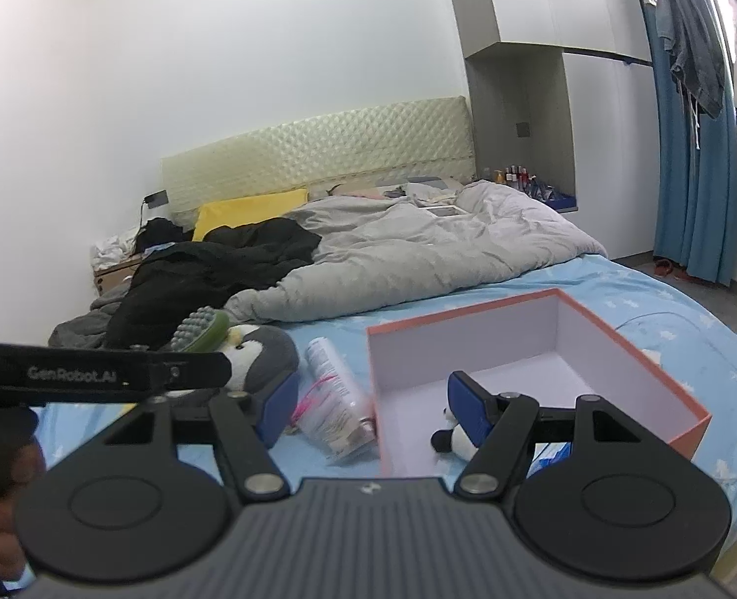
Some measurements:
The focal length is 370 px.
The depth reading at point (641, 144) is 154 cm.
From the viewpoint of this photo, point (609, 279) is 72 cm away.
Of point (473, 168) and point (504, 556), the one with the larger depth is point (473, 168).
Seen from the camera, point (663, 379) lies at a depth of 28 cm.
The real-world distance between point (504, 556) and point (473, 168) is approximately 216 cm.
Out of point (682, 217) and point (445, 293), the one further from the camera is point (682, 217).
